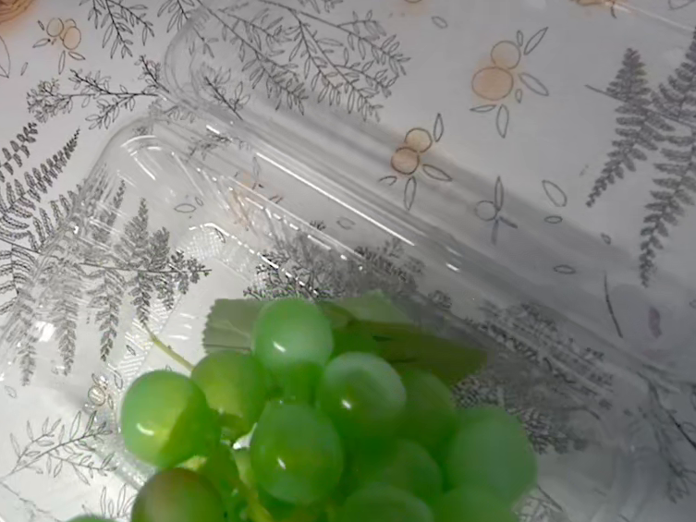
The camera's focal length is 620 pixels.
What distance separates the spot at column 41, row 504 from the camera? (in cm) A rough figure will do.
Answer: It's 22 centimeters away.
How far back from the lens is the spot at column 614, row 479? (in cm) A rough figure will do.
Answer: It's 21 centimeters away.
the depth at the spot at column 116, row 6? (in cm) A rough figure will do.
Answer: Looks like 25 centimeters.
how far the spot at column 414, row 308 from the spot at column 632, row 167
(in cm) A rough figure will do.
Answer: Close to 8 centimeters.
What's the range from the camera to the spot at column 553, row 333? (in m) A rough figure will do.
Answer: Depth: 0.22 meters.
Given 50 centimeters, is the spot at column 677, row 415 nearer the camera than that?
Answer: yep
